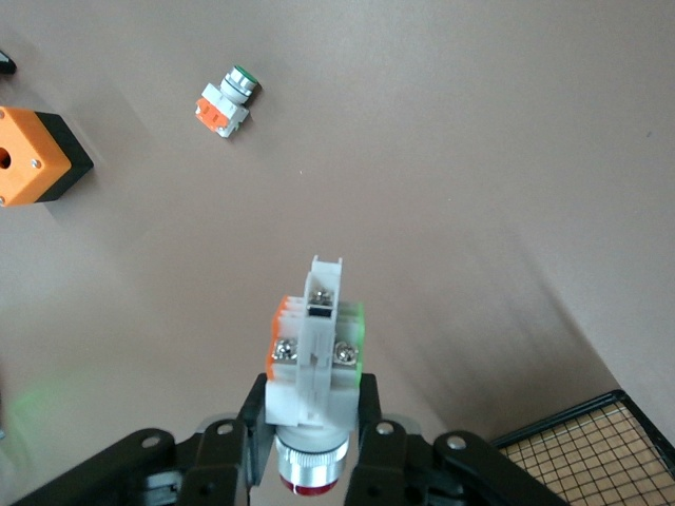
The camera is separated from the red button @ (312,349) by 12.6 cm.
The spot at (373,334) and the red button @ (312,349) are 32.4 cm apart.
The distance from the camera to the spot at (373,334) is 44.2 cm.
